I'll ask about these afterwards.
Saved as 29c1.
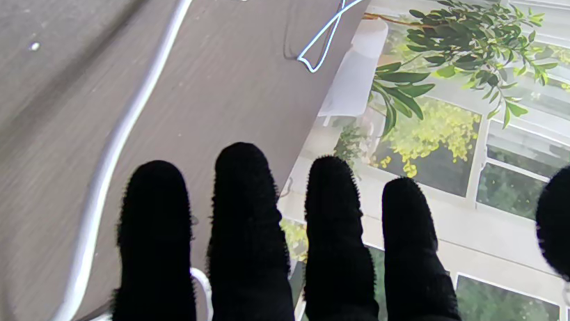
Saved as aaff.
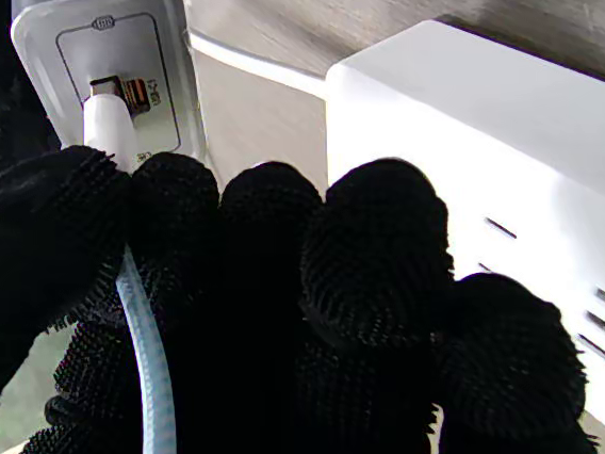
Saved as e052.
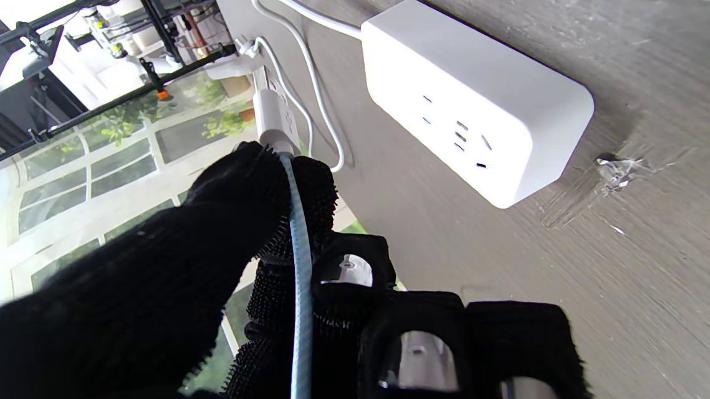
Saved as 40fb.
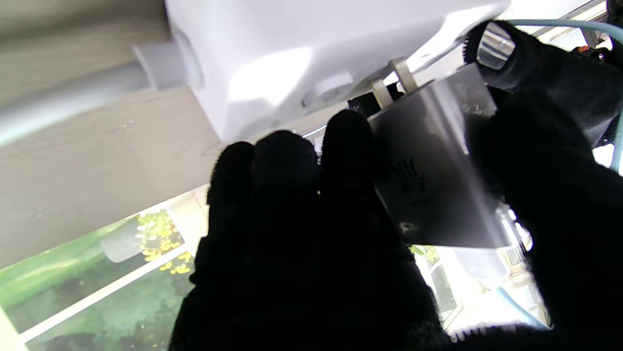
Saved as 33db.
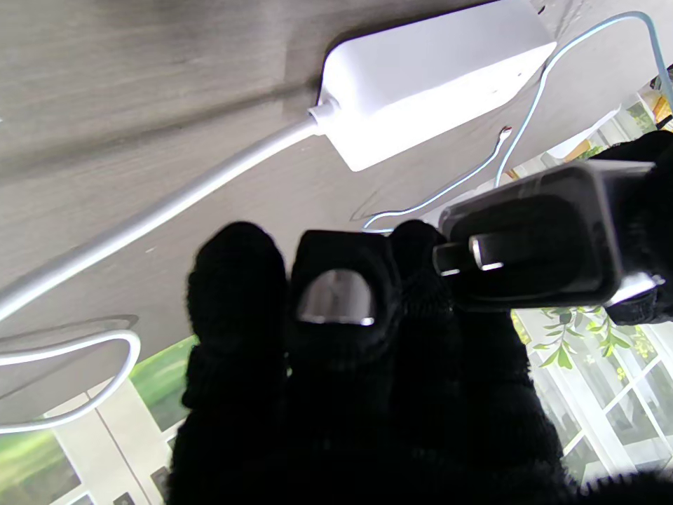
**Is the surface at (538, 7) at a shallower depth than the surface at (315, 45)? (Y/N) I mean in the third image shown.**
Y

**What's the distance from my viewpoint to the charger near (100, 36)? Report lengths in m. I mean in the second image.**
0.103 metres

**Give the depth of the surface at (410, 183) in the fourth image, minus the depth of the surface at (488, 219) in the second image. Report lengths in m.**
-0.033 metres

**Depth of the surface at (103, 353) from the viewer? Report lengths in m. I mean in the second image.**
0.093 metres

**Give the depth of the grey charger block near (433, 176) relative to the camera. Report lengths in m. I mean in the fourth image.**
0.084 metres

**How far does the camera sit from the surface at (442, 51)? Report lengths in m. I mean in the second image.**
0.142 metres

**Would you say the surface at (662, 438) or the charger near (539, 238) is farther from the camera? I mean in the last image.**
the surface at (662, 438)

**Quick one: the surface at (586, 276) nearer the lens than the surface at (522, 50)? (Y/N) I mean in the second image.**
Y

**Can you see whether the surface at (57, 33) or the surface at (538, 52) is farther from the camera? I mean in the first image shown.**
the surface at (538, 52)

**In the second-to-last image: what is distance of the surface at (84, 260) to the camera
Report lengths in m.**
0.378 metres

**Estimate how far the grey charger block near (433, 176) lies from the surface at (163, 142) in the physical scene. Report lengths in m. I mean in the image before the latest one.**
0.150 metres

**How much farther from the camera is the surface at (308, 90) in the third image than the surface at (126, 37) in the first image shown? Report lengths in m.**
0.269 metres

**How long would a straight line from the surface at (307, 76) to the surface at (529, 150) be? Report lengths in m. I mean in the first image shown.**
0.482 metres

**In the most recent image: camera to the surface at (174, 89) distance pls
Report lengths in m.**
0.131 metres

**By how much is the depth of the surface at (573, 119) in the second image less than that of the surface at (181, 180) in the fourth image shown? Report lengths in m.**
0.184 metres

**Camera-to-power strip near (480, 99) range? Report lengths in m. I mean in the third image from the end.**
0.131 metres

